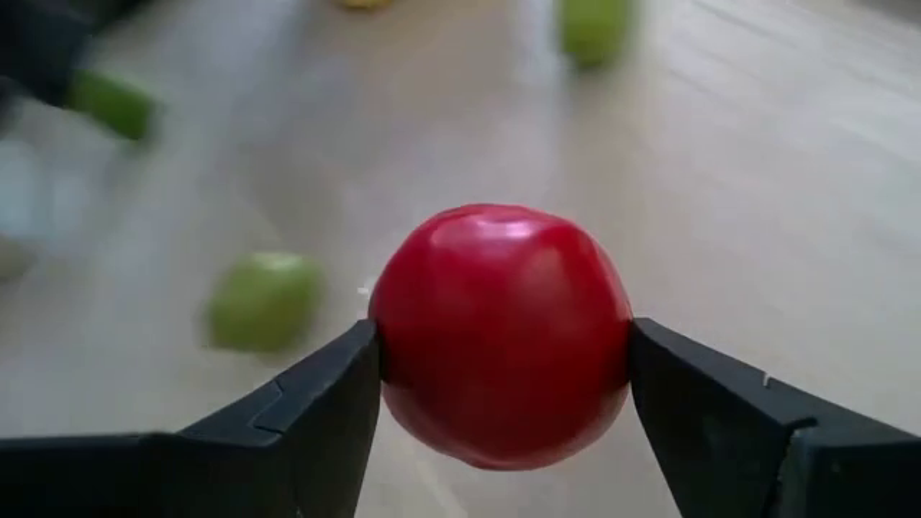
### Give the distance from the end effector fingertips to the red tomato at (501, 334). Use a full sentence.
From the end effector fingertips to the red tomato at (501, 334) it is 0.6 in.

